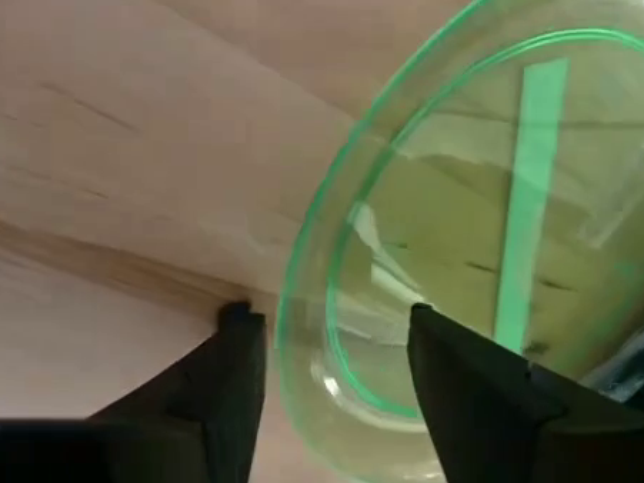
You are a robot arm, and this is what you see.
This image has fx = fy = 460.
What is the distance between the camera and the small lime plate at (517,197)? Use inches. ~4.9 in
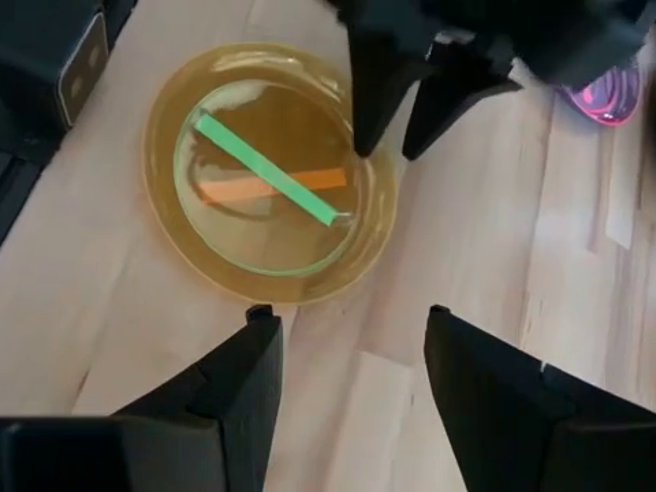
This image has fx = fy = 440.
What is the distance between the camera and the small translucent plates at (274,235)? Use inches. ~10.3 in
